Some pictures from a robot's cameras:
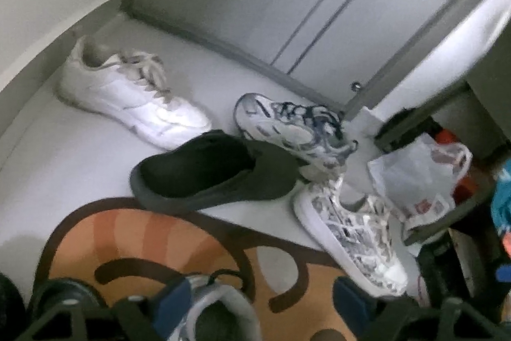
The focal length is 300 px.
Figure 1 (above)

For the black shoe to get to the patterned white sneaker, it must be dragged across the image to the right.
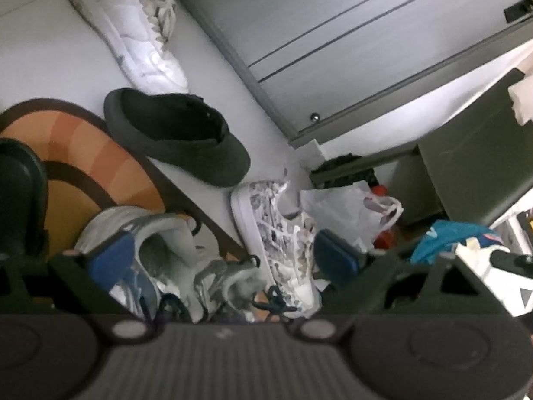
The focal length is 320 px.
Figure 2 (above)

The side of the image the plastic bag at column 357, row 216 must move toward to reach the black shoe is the left.
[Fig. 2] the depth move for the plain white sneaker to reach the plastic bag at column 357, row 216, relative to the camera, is farther
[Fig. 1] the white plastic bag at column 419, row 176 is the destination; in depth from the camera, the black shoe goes farther
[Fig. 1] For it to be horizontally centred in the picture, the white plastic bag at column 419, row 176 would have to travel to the left.
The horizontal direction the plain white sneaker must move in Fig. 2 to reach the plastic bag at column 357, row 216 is right.
